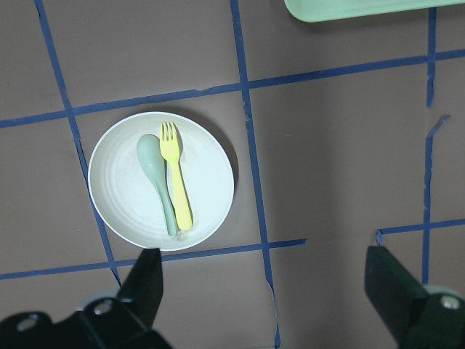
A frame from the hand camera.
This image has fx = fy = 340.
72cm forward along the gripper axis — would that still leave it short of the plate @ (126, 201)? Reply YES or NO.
NO
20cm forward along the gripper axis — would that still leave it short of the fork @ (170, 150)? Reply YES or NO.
YES
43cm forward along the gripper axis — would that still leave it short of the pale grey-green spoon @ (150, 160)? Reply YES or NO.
NO
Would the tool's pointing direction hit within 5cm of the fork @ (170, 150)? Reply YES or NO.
NO
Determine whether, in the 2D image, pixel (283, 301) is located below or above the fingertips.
below
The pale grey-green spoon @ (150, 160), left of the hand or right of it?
left
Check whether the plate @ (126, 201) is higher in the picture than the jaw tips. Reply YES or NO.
YES
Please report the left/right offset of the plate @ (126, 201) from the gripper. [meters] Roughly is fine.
left by 0.18m
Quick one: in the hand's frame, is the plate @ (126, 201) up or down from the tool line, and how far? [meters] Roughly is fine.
down by 0.07m
